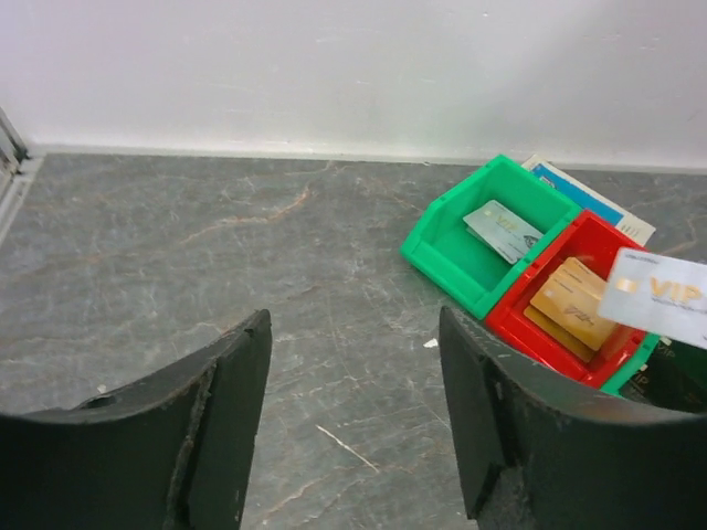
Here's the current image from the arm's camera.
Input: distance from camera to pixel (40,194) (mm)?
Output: About 525 millimeters.
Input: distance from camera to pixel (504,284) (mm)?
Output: About 442 millimeters.
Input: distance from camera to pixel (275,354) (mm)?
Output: About 435 millimeters.
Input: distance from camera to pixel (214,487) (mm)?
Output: About 93 millimeters.
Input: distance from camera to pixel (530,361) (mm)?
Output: About 99 millimeters.
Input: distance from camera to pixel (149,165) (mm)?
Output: About 574 millimeters.
